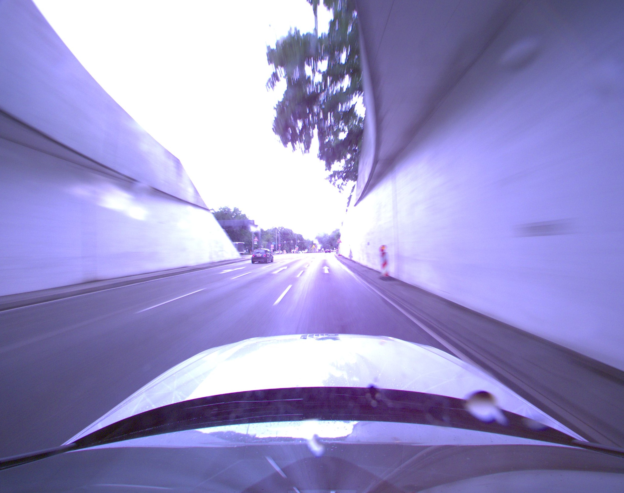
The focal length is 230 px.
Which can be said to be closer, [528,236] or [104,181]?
[528,236]

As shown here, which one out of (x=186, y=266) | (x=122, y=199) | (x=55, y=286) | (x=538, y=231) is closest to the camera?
(x=538, y=231)

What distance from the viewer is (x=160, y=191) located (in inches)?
573

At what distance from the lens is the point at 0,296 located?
20.3ft

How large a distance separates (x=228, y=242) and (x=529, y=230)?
85.0ft

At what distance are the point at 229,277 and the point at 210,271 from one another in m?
3.63

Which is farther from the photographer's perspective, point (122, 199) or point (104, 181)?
point (122, 199)

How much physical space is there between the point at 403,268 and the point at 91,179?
13595mm

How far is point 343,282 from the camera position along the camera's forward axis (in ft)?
33.3

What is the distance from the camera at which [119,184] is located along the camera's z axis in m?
11.5

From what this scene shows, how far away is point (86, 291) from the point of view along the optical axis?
776cm

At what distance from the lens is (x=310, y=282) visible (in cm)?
986

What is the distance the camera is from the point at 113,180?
11195 millimetres

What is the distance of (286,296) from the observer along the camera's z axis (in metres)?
7.14

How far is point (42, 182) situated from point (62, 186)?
25.4 inches

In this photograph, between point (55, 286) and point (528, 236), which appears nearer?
point (528, 236)

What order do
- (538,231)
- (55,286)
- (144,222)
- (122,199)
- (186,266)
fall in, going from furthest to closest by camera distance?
(186,266) > (144,222) > (122,199) > (55,286) > (538,231)

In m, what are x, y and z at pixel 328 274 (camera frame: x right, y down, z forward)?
(0.64, 1.59, 13.00)

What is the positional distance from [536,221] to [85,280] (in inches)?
534

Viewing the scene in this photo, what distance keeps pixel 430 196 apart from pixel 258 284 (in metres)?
6.87

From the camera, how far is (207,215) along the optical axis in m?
20.9

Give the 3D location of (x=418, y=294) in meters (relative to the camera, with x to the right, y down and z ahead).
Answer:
(2.91, 1.39, 6.65)

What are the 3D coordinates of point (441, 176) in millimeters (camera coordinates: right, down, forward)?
(3307, -1788, 6174)
